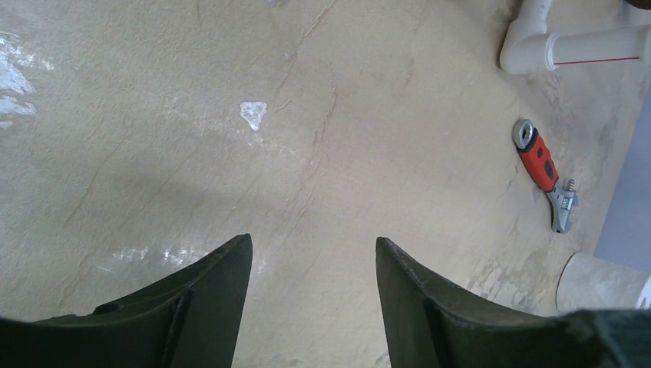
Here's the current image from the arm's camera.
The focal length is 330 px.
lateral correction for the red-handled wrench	right
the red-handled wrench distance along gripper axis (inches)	8.3
